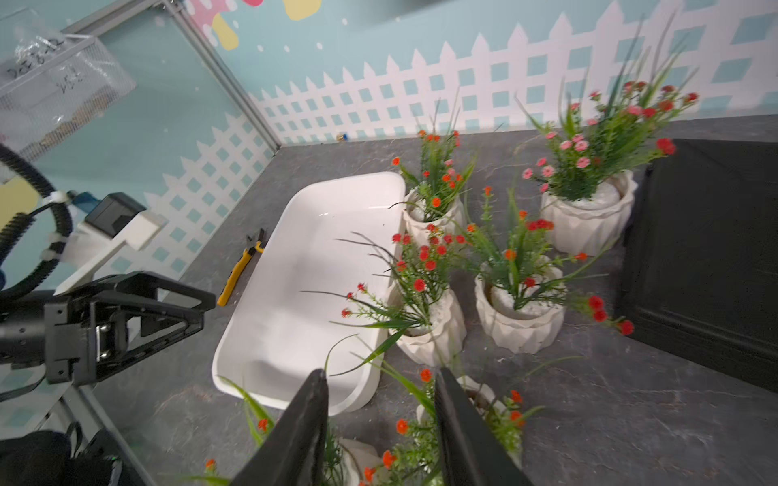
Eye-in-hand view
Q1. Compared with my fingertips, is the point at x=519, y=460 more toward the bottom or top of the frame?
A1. bottom

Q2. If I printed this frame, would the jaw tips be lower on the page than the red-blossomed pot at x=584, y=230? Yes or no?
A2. yes

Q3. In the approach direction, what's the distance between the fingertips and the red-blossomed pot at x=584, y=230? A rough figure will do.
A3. 22 cm

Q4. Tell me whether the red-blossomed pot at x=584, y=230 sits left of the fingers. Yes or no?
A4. no

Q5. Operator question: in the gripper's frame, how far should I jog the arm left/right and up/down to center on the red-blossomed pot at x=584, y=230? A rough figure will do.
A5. 23 cm to the right, then 5 cm down

